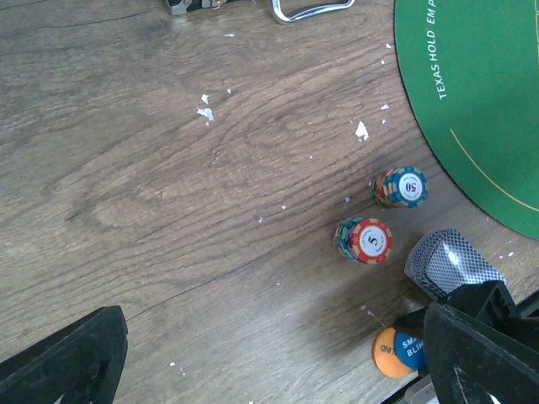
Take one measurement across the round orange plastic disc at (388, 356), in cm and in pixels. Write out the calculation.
Physical size ≈ 4.7 cm
Endpoints: (379, 333), (397, 376)
Size in the image = √((397 - 379)² + (376 - 333)²) = 47 px
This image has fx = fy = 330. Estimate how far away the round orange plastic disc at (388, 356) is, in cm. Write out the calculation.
Depth = focal length × physical size / size in the image = 330 × 4.7 / 47 = 33.0 cm
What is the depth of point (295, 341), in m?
0.308
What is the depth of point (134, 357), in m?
0.272
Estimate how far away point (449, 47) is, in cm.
39.5
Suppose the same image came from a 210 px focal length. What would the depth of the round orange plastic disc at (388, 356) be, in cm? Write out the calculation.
Depth = focal length × physical size / size in the image = 210 × 4.7 / 47 = 21.0 cm
